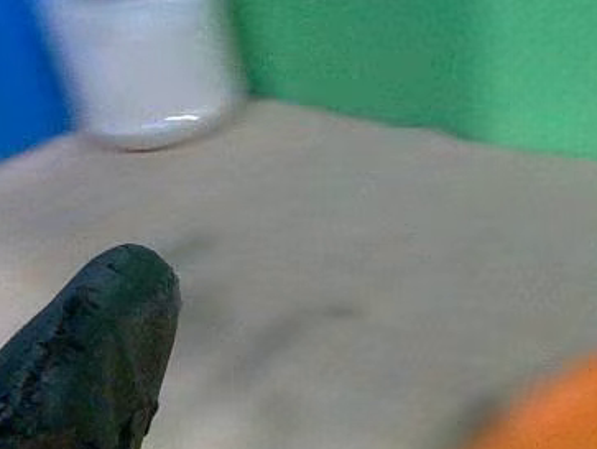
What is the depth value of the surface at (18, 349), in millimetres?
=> 73
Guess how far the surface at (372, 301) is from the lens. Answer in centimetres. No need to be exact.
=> 29
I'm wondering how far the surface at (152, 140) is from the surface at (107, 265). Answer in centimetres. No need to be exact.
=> 36
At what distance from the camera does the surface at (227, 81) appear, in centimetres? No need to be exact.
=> 45
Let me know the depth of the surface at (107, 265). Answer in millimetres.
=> 92
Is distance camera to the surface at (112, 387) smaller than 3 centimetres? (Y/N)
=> N
